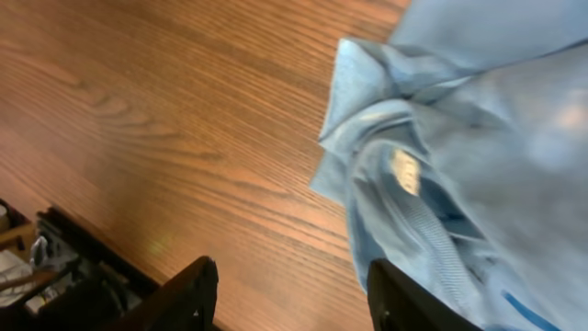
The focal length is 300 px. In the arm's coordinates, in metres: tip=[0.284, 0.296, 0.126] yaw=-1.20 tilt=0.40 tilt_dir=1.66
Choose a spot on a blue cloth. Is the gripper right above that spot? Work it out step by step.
Blue cloth: pixel (462, 96)
Going straight down, the gripper lands at: (351, 177)
Offset right in the image ≈ 0.052 m
Offset up in the image ≈ 0.050 m
Image right, in the arm's axes = (cos(yaw), sin(yaw)) = (cos(-1.20), sin(-1.20)) = (0.362, -0.932)
Image up, in the arm's axes = (-sin(yaw), cos(yaw)) = (0.932, 0.362)
Move = offset right × image right + offset up × image up = 0.052 × (0.362, -0.932) + 0.050 × (0.932, 0.362) = (0.065, -0.030) m
Target = tip + move = (0.284, 0.296) + (0.065, -0.030) = (0.349, 0.266) m
Length of the move = √(0.065² + (-0.030)²) = 0.072 m
Lined up (within 0.02 m)? 0.072 ≥ 0.02, so no
